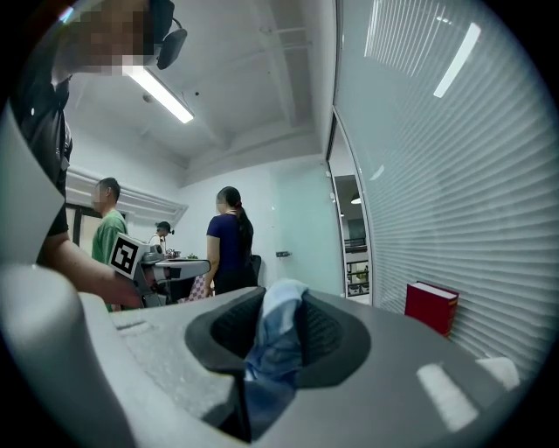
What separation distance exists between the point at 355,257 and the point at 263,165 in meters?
2.21

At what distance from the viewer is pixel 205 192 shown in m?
2.49

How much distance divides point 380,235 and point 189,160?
4149 millimetres

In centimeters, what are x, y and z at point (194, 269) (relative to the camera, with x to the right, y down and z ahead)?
(-16.1, 8.2, 21.5)

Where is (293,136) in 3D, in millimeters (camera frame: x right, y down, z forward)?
(252, -1658, 2216)

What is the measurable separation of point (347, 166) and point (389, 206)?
1.80m

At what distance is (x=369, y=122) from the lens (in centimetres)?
55.4

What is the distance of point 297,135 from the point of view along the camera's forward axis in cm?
220.9

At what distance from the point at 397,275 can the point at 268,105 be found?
117.29 inches

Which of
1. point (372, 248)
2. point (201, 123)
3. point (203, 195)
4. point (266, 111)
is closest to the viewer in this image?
point (372, 248)

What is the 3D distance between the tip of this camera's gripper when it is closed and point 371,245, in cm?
92.3

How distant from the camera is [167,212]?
2.56 m

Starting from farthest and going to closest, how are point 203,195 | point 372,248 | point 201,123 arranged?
point 203,195, point 201,123, point 372,248

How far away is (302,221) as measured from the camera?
1916 mm

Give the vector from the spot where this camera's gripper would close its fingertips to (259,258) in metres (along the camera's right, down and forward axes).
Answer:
(-0.309, 0.462, 1.864)

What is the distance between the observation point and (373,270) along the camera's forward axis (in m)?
0.76

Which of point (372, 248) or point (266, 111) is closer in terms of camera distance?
point (372, 248)

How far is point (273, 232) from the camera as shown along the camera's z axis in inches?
79.42

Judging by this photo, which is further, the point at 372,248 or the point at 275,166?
the point at 275,166

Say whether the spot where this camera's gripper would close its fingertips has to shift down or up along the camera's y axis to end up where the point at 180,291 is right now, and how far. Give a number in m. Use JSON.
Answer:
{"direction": "down", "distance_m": 0.089}

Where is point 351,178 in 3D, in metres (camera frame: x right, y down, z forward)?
(1.248, -0.823, 2.089)

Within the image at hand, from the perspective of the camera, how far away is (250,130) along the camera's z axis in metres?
2.47

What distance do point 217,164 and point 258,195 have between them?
1.34 meters

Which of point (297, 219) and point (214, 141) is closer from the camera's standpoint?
point (297, 219)

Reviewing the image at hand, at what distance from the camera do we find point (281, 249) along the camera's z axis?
6.417ft

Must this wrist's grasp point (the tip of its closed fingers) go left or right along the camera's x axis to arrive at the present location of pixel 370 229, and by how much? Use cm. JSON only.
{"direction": "right", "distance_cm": 61.8}

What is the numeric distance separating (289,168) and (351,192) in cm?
125.1
